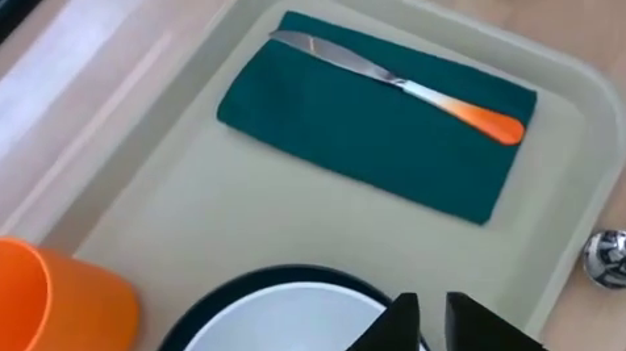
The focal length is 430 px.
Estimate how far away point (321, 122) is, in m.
0.348
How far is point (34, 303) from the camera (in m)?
0.283
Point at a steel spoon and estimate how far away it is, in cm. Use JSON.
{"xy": [617, 249], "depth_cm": 28.4}
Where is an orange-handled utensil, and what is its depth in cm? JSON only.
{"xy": [497, 124], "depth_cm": 33.0}
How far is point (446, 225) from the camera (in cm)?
31.7
